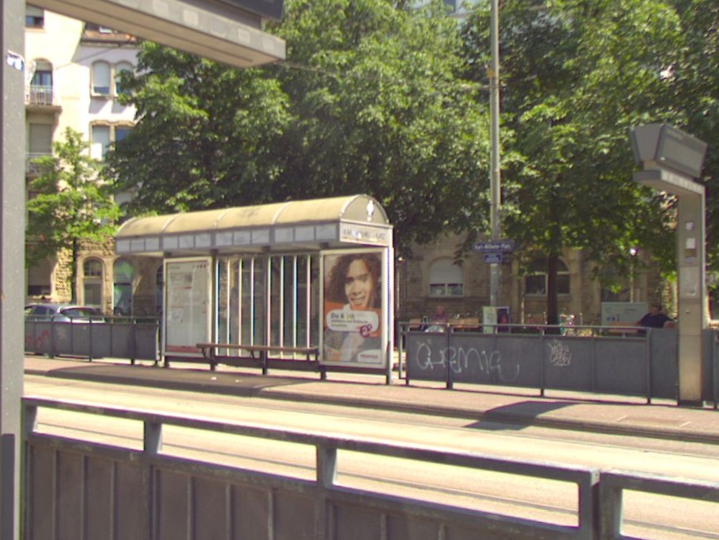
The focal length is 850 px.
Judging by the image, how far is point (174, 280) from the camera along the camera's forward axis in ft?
53.5

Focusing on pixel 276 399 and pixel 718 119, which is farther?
pixel 718 119

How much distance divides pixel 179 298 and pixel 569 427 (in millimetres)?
8659

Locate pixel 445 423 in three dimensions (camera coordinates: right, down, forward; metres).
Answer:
(1.01, 1.79, 10.48)

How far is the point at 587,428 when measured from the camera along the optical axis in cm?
989

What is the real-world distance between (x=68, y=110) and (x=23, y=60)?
43988 millimetres

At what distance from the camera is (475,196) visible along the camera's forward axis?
2425 centimetres

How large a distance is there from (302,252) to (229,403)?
337 cm

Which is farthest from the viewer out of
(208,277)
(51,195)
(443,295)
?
(443,295)

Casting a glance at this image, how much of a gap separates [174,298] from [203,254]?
3.53 feet

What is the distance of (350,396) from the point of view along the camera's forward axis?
39.2ft

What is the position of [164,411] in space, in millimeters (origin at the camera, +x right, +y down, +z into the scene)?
(-2614, 1850, 11222)

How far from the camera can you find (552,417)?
10118 millimetres

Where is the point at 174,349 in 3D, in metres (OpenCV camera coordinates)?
(-3.61, 1.49, 16.28)

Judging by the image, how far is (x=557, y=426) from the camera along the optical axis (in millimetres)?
10040

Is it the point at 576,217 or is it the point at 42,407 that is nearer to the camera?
the point at 42,407

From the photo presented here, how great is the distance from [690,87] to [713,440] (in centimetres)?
1366

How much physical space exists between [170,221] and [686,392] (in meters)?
8.58

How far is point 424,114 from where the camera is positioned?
76.6 ft

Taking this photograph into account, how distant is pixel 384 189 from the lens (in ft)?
86.0

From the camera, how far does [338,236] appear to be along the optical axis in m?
12.5

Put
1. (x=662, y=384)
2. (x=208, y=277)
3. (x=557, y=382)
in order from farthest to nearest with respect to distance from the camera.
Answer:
(x=208, y=277)
(x=557, y=382)
(x=662, y=384)

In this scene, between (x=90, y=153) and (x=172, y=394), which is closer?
(x=172, y=394)
